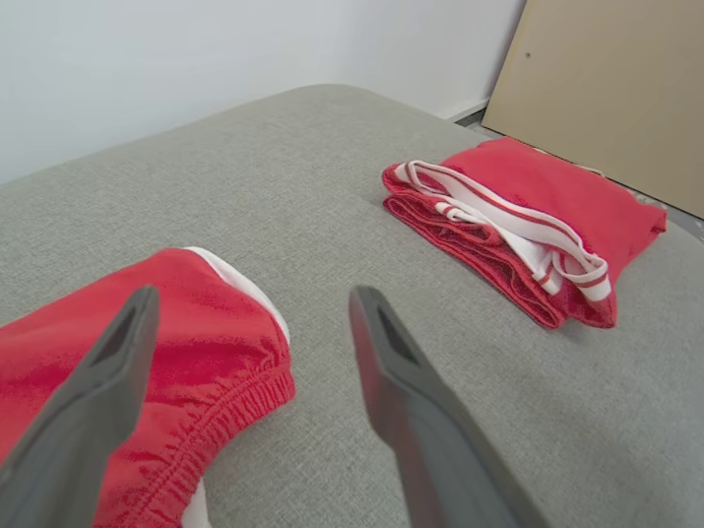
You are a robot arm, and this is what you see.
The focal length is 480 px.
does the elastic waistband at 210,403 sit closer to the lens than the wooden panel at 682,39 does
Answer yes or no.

Yes

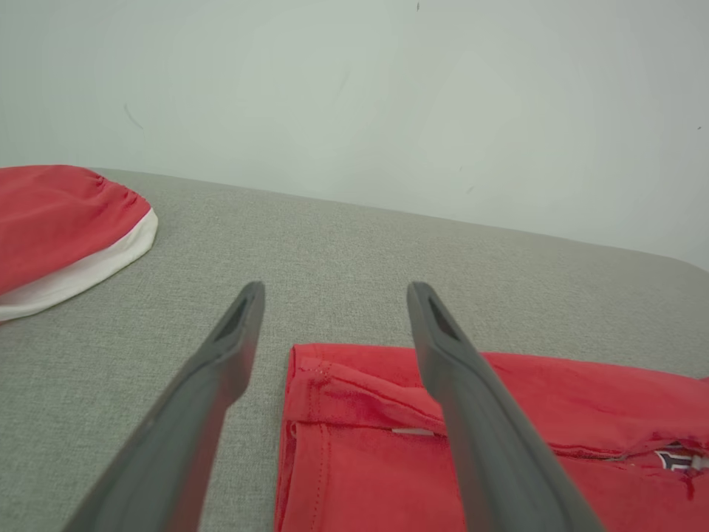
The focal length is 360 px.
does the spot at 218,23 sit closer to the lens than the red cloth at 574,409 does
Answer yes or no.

No

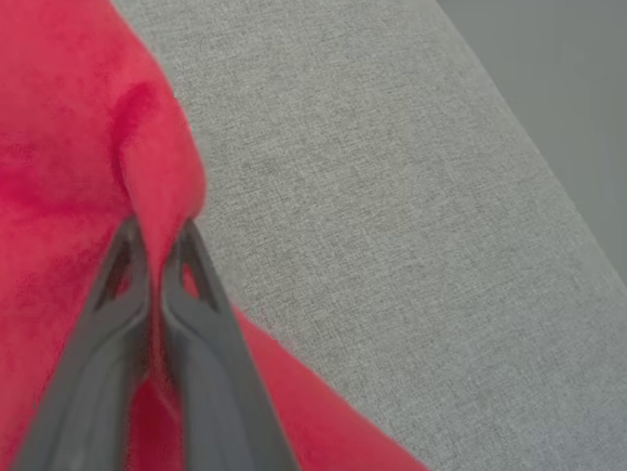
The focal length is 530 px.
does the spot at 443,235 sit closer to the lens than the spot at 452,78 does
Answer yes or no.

Yes

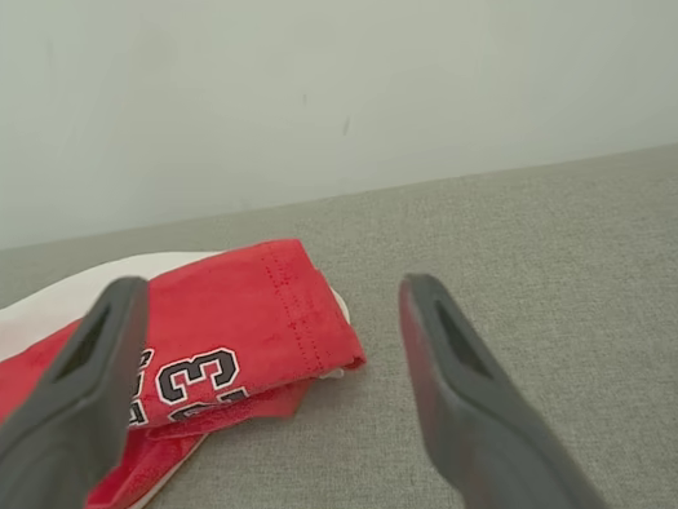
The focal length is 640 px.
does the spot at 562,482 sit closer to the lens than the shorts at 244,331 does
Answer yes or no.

Yes

